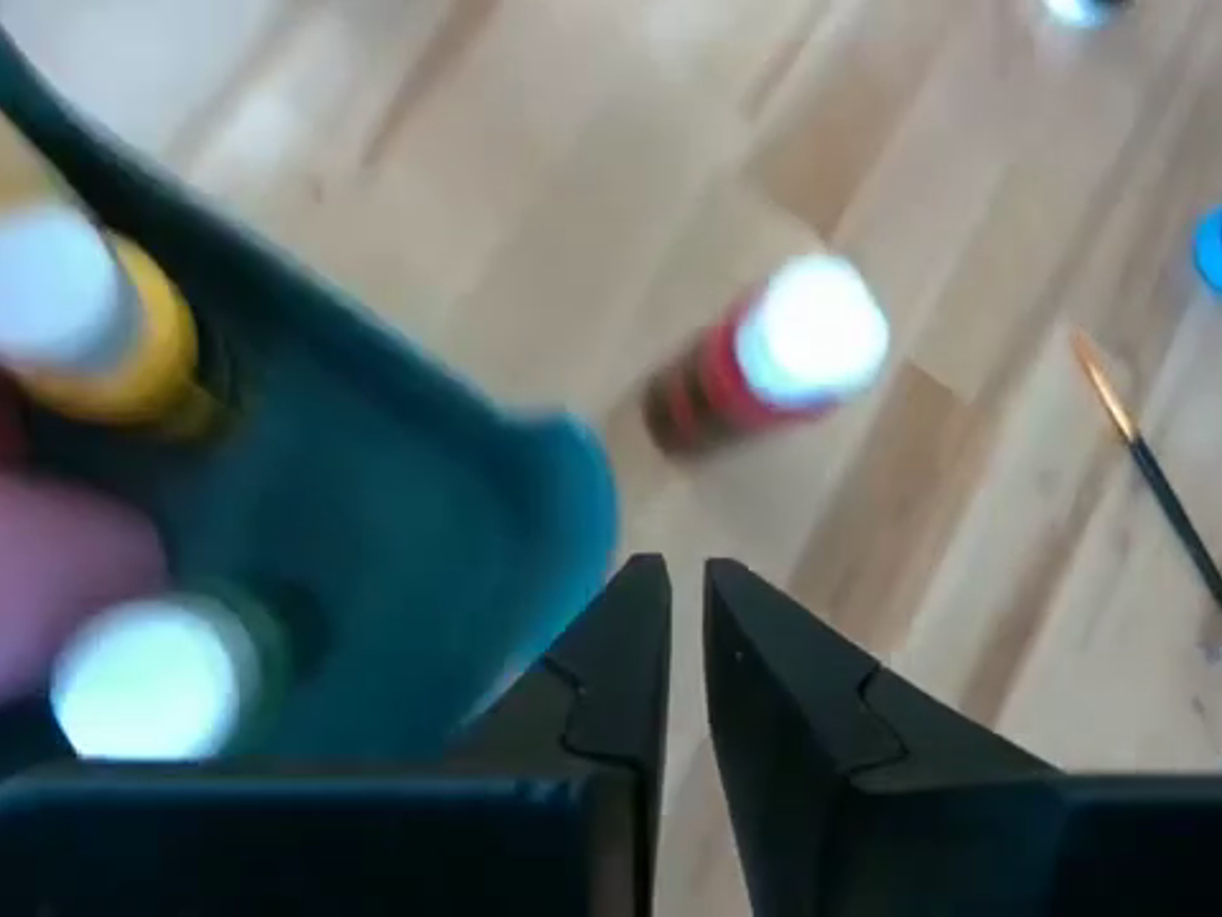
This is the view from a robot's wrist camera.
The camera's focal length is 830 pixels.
line length the small yellow bottle at (59, 301) to the white cap at (813, 334):
14 centimetres.
depth reading for the small yellow bottle at (59, 301):
14 centimetres.
the white cap at (813, 334) camera range:
17 centimetres.
